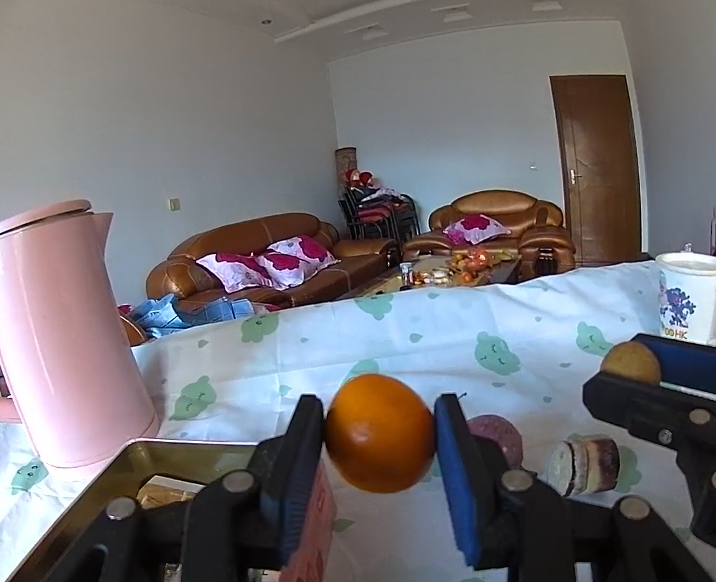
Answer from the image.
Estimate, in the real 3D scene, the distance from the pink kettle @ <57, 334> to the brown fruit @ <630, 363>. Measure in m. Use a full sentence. The pink kettle @ <57, 334> and the brown fruit @ <630, 363> are 0.371 meters apart.
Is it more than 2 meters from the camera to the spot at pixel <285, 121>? Yes
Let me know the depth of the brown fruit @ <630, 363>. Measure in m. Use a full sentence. Measured from the camera, the brown fruit @ <630, 363> is 0.117 meters away.
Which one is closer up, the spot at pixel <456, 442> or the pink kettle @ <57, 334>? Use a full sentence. Of the pink kettle @ <57, 334> and the spot at pixel <456, 442>, the one nearer the lens is the spot at pixel <456, 442>.
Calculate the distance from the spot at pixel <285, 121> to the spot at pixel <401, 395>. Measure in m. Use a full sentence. As the crow flies, the spot at pixel <285, 121> to the spot at pixel <401, 395> is 4.233 meters.
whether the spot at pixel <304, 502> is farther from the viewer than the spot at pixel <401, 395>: No
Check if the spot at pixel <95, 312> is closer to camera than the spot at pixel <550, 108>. Yes
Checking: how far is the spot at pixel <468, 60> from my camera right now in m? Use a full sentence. From where the picture was taken, the spot at pixel <468, 60> is about 3.829 meters away.
